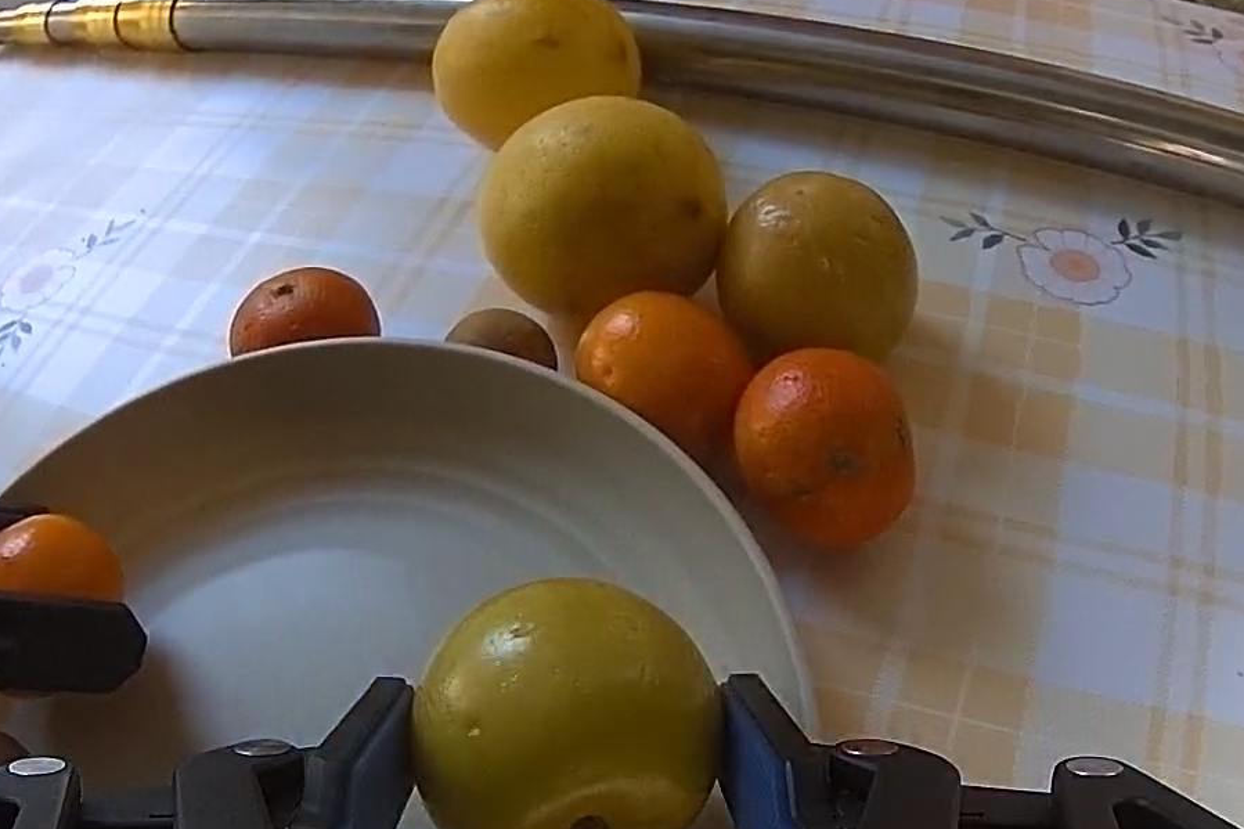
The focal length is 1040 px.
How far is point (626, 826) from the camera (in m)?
0.124
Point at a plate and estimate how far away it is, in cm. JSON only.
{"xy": [303, 514], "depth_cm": 22.9}
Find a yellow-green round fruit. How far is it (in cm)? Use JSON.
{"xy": [563, 706], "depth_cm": 12.1}
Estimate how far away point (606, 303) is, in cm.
23.0
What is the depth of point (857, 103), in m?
0.286
